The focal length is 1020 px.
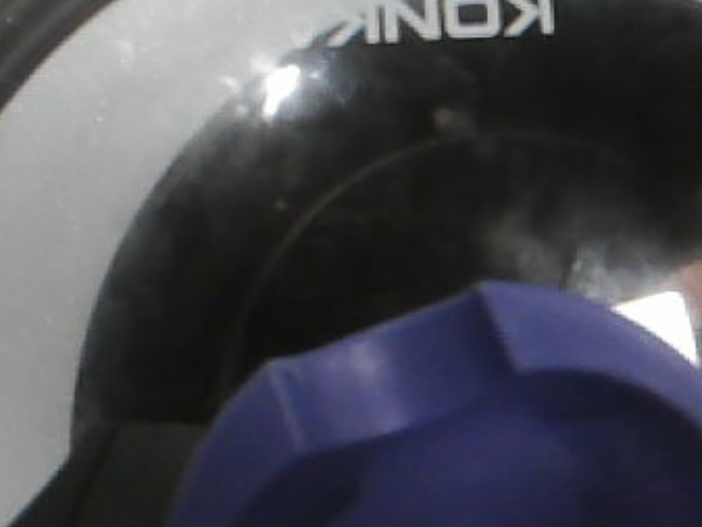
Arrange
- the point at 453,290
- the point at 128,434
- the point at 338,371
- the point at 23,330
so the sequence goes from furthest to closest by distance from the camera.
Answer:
the point at 23,330, the point at 453,290, the point at 128,434, the point at 338,371

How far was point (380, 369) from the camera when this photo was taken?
86 mm

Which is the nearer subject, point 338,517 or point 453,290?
point 338,517

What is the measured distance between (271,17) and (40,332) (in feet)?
0.330

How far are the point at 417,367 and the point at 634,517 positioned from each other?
0.081 ft

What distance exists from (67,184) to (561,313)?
212 mm

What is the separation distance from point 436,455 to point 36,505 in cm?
3.7

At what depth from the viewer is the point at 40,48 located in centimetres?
21.9

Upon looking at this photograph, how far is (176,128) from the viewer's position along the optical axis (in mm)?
275

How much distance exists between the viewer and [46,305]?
0.275 metres

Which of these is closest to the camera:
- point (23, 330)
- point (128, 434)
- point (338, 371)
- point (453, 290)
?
point (338, 371)

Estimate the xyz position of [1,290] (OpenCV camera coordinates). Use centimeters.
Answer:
(-8.8, 0.7, 27.6)

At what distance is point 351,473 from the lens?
8.7 cm

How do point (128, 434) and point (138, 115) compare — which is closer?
point (128, 434)

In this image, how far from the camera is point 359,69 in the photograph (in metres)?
0.206

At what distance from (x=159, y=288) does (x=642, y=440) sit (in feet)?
0.467

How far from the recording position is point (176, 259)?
0.213m

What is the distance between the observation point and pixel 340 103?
8.17 inches

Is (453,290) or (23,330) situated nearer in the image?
(453,290)

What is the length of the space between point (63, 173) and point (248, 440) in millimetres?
205

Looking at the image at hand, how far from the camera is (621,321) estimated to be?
88mm

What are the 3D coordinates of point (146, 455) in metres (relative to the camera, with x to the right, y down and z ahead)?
(-0.020, 0.019, 0.106)

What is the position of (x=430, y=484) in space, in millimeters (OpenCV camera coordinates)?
(7, 19, 90)
